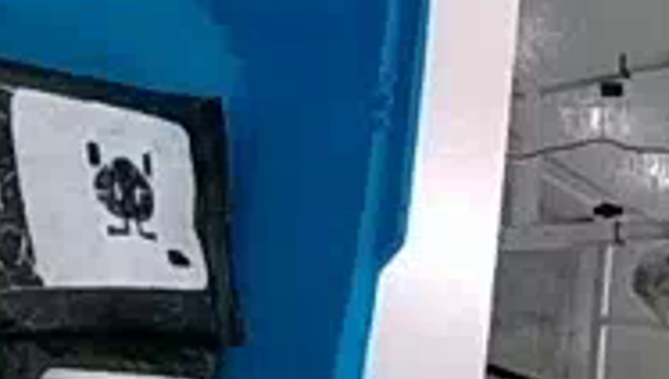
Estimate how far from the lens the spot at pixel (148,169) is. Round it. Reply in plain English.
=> Around 0.24 m.
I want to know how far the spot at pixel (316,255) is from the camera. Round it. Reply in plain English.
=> Approximately 0.27 m.
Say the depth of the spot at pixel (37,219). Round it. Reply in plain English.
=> The camera is 0.21 m from the spot at pixel (37,219).
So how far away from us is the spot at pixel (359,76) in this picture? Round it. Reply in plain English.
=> Somewhere near 0.28 m.
